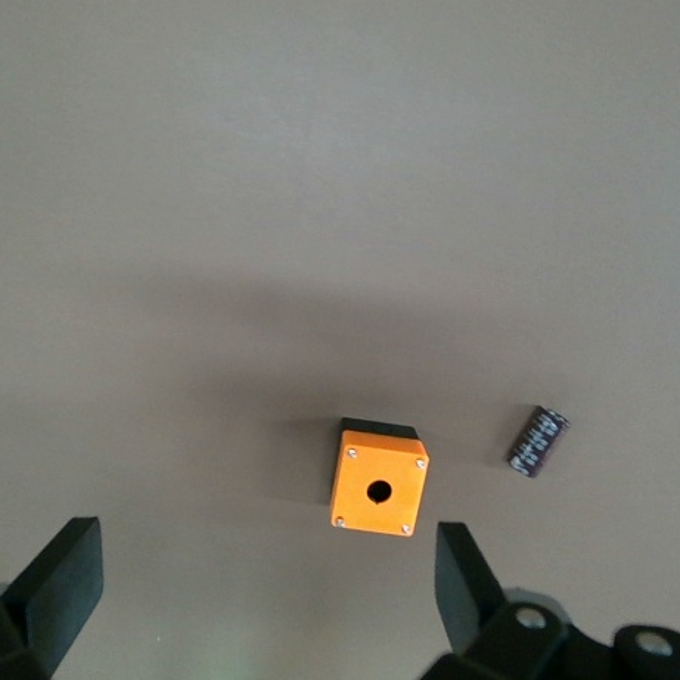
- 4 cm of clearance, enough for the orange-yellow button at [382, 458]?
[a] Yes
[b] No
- b
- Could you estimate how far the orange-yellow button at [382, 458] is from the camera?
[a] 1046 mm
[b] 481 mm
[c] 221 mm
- b
